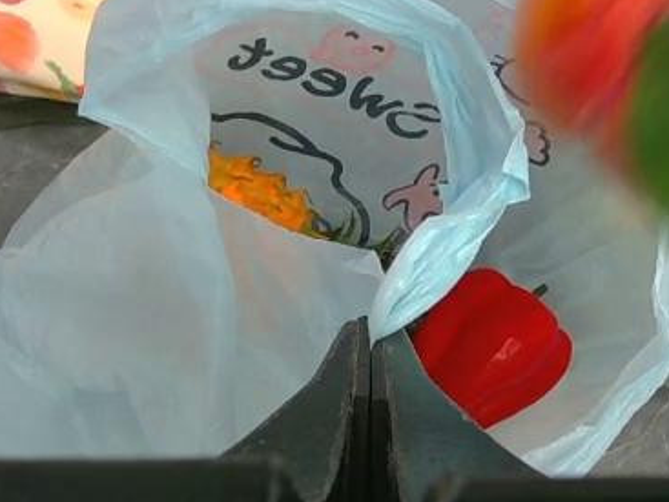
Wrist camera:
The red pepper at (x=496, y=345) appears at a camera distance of 366 millimetres.
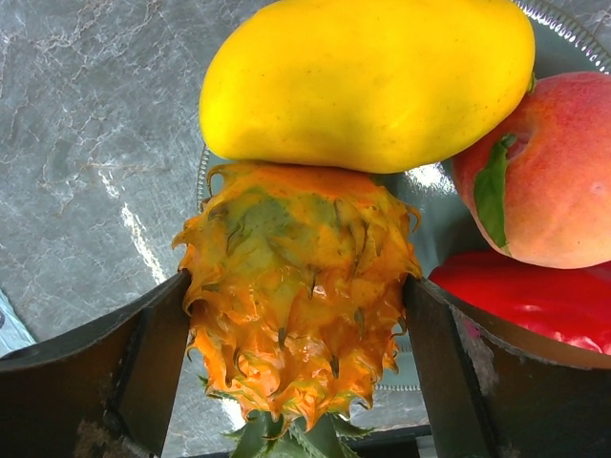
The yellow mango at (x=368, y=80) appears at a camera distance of 114 millimetres.
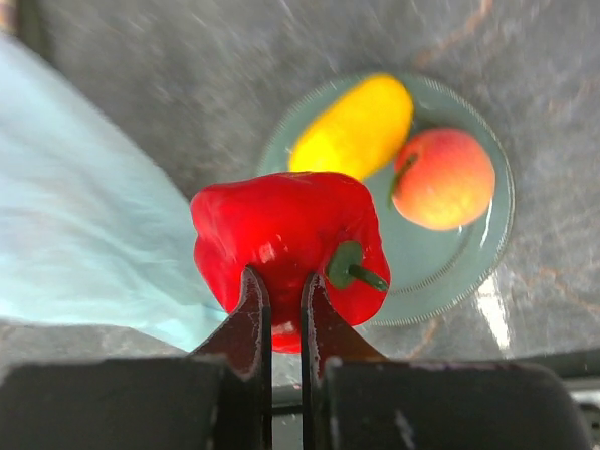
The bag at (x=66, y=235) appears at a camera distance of 221 millimetres.
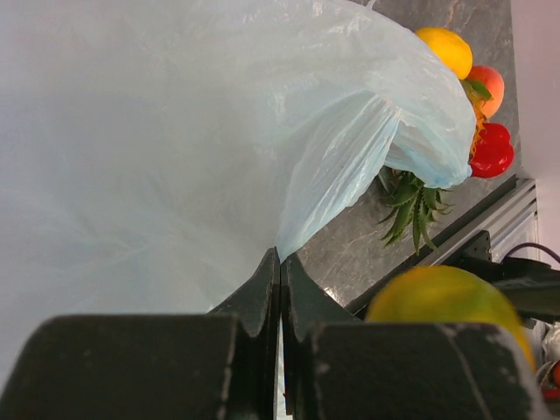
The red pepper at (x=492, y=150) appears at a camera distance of 427 millimetres.
